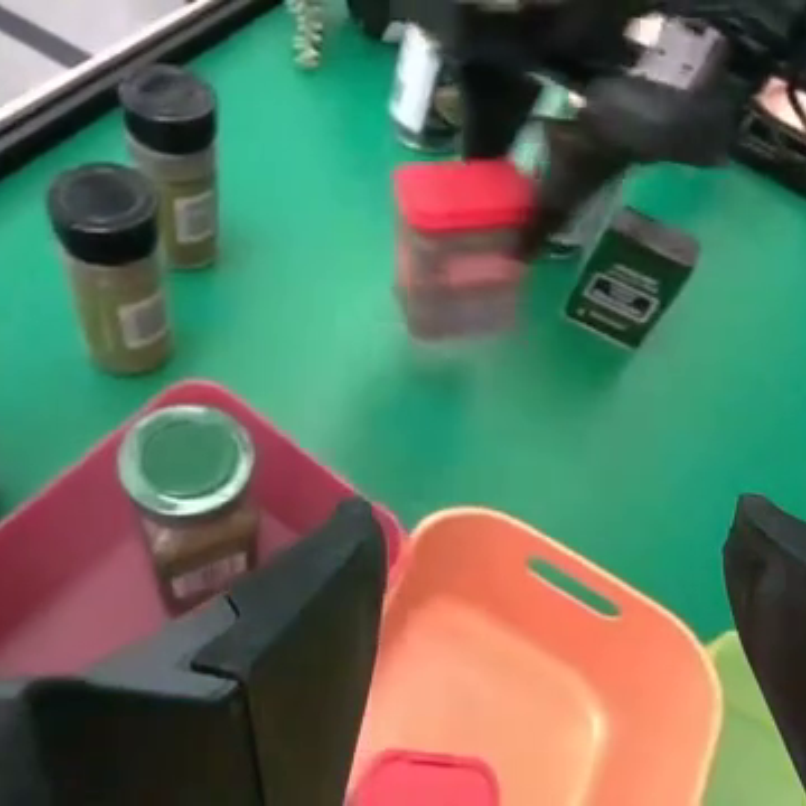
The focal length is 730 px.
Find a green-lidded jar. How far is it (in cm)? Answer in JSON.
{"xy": [189, 448], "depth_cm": 25.5}
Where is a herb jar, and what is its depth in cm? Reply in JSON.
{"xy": [466, 200], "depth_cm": 34.0}
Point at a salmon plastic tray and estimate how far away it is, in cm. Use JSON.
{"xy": [43, 596], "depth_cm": 31.0}
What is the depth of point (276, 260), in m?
0.455
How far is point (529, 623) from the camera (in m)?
0.358
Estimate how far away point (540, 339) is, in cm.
48.0
